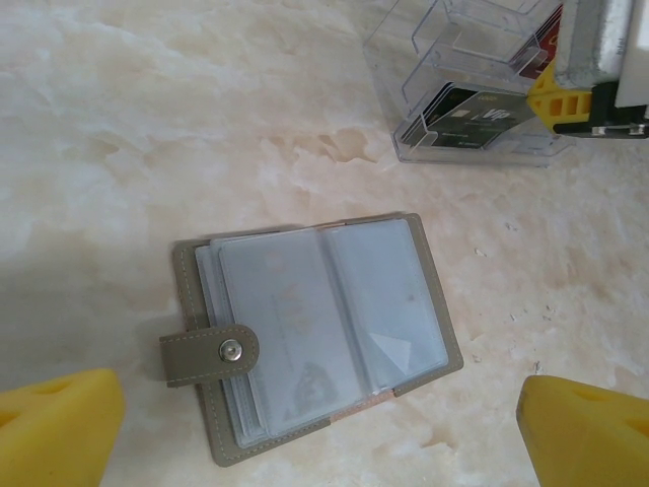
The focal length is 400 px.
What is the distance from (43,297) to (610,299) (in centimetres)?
43.5

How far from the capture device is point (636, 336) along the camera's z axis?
36.3 cm

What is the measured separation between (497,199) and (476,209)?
3.3 cm

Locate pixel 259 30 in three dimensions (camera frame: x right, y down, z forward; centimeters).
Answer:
(-4.0, -14.6, 26.8)

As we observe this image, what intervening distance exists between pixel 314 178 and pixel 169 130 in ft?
0.288

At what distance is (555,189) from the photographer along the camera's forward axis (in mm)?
382

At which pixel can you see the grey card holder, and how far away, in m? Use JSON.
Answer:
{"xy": [315, 336], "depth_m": 0.203}

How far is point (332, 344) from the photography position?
0.206m

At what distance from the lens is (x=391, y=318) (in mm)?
230

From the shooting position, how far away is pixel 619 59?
15.1 centimetres

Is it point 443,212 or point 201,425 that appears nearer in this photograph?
point 201,425

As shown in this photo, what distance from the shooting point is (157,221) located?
0.195 m

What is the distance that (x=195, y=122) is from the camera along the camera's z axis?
0.730 ft

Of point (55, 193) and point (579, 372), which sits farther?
point (579, 372)

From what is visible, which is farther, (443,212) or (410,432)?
(443,212)

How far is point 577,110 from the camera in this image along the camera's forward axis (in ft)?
0.731

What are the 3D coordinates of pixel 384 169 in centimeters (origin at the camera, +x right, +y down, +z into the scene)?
(4.7, -5.4, 28.1)

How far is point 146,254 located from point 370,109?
192 mm
